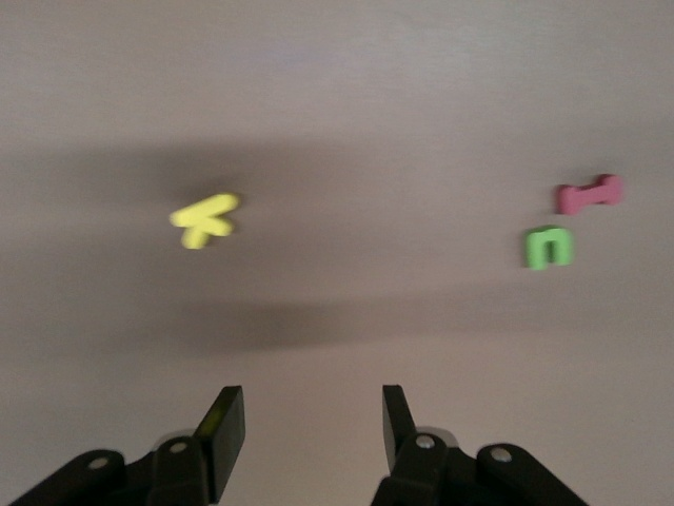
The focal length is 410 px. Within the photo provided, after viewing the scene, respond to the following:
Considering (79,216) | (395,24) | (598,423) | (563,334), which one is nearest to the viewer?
(395,24)

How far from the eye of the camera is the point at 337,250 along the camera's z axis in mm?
235

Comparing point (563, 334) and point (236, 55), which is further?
point (563, 334)

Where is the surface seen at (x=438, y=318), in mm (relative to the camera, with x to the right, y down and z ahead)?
(61, 40, 252)

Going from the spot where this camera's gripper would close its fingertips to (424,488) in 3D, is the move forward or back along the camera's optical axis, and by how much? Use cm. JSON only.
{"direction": "back", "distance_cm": 7.5}

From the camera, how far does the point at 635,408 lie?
0.281 m

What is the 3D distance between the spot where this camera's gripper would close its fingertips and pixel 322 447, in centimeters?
13.8

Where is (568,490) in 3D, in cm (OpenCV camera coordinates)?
(5.3, 5.4, 9.3)

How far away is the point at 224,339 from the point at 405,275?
117mm

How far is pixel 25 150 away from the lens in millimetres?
210

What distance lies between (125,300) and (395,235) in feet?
0.534

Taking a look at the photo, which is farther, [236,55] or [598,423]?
[598,423]

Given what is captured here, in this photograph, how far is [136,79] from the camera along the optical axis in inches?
7.94

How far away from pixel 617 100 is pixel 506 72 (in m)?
0.064

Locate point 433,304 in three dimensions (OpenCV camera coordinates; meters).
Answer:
(0.057, 0.030, 0.249)

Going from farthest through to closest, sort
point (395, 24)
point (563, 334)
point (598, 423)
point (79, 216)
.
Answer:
point (598, 423)
point (563, 334)
point (79, 216)
point (395, 24)

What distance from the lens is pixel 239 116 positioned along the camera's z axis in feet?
0.687

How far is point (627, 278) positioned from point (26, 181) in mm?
350

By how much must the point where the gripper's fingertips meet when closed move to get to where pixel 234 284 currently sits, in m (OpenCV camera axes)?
(-0.051, -0.043, 0.075)

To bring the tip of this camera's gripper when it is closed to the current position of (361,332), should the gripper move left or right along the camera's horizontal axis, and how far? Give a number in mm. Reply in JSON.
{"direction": "right", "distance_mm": 25}

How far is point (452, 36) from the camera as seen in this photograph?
202 mm

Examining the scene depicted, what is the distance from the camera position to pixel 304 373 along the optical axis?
261mm

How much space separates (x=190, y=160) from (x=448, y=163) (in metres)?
0.138

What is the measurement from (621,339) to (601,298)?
0.117ft

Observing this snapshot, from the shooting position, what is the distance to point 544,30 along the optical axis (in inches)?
7.96

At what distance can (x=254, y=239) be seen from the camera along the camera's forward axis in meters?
0.231
